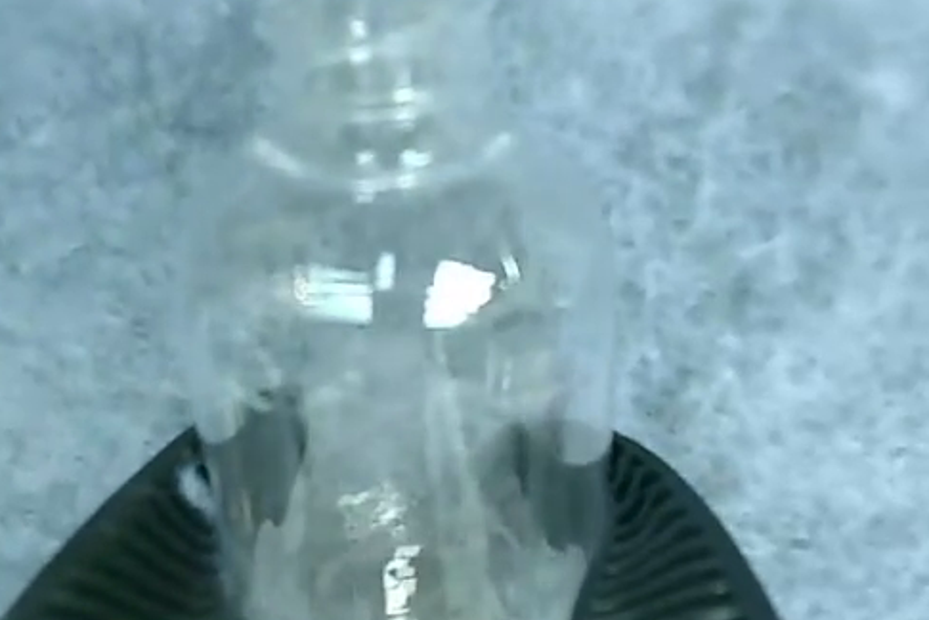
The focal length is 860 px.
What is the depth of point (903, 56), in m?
0.090
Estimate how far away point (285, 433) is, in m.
0.104
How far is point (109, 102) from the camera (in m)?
0.097
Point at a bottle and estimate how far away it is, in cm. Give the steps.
Pixel: (400, 289)
Opposite edges: (186, 312), (612, 312)
Span in pixels = 612 − 186 = 426 px
Actual span ≈ 5.1 cm
Distance from the camera = focal length × actual span / span in pixels = 860 × 5.1 / 426 = 10.3 cm
